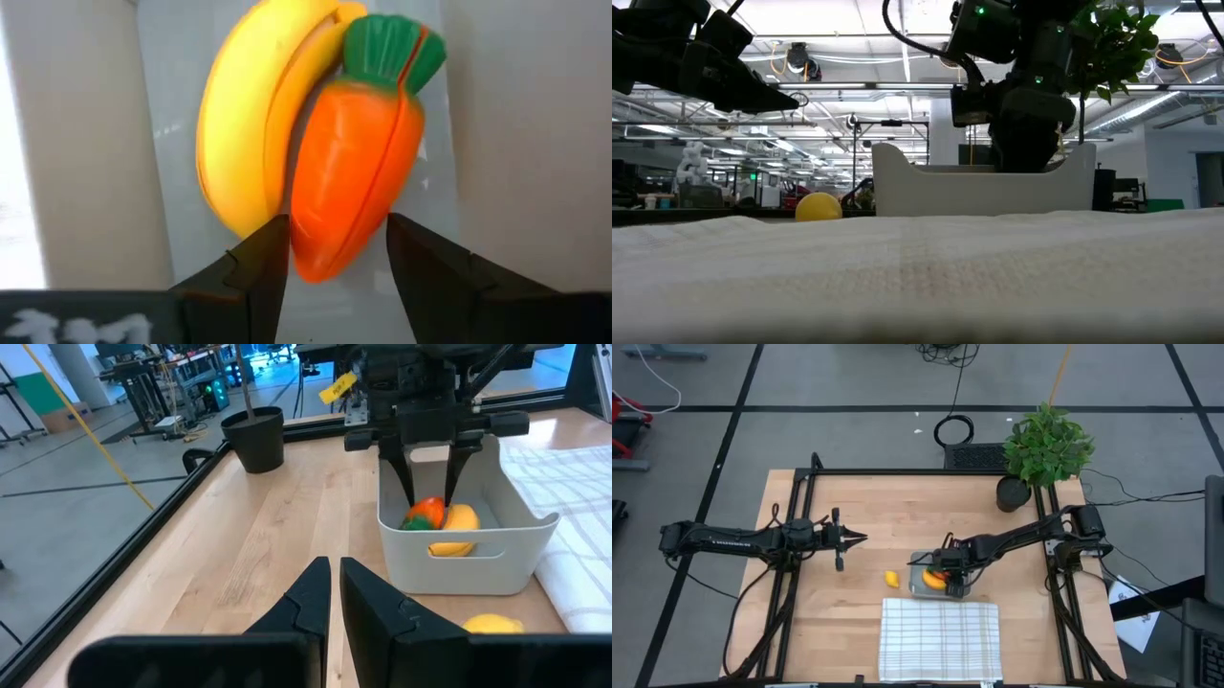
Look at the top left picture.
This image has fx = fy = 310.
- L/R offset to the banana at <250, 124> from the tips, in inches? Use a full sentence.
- The side offset from the fingertips to the banana at <250, 124> works out to 1.2 inches to the left.
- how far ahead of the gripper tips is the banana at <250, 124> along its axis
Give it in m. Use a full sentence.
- The axial distance from the jaws to the banana at <250, 124> is 0.011 meters.
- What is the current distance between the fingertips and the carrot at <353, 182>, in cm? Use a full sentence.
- From the fingertips, the distance to the carrot at <353, 182> comes to 1.8 centimeters.
